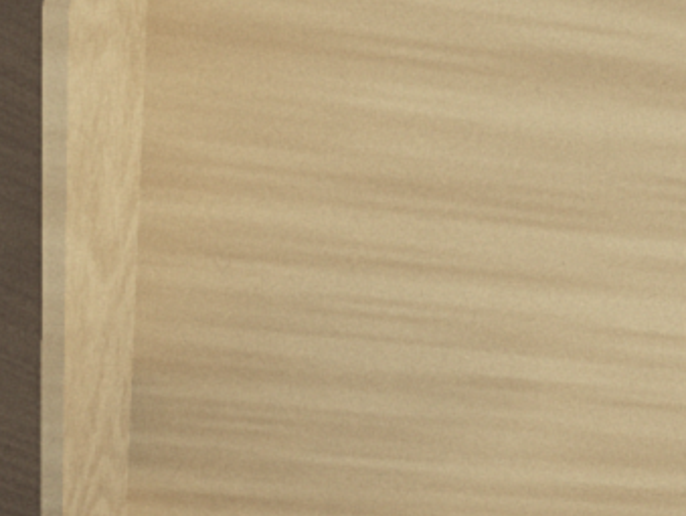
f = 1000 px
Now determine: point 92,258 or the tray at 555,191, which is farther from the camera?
The tray at 555,191, I'd say.
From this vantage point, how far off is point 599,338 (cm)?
It's roughly 16.8 centimeters from the lens.
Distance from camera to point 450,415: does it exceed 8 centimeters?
Yes
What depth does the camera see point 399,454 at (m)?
0.179 meters.
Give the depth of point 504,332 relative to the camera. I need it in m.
I'd say 0.168 meters.
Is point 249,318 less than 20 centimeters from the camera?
Yes
